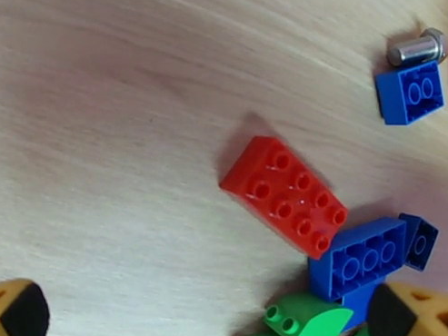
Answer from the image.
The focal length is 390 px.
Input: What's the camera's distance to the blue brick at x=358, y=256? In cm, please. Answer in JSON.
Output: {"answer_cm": 19.1}
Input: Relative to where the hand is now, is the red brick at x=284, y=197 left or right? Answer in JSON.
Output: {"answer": "right"}
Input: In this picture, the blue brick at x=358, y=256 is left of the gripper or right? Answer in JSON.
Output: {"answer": "right"}
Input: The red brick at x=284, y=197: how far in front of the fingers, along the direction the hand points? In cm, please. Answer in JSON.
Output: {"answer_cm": 7.8}
